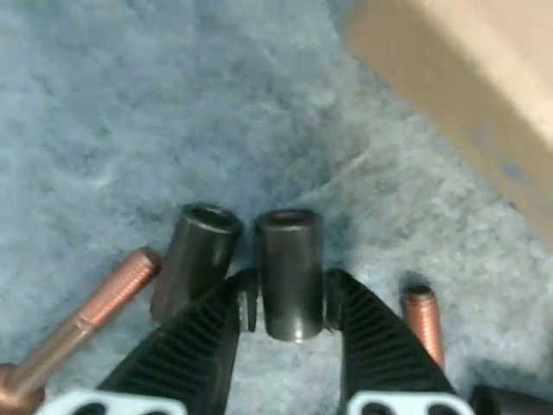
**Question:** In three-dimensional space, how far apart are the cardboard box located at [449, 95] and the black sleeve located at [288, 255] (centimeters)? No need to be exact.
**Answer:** 5 cm.

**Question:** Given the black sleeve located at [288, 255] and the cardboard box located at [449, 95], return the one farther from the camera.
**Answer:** The black sleeve.

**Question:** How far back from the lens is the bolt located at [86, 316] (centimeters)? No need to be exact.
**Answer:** 12 cm.

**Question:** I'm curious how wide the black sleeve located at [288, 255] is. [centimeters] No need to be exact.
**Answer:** 2 cm.

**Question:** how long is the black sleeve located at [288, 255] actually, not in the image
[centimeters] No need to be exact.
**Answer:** 4 cm.

